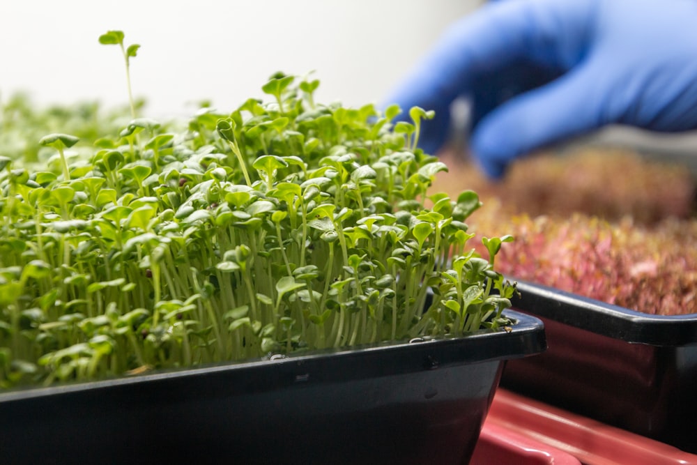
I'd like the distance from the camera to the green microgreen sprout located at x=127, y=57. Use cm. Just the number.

27.3

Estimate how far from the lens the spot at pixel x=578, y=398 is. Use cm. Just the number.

28.8

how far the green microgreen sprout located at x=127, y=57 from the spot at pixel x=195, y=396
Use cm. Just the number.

10.7

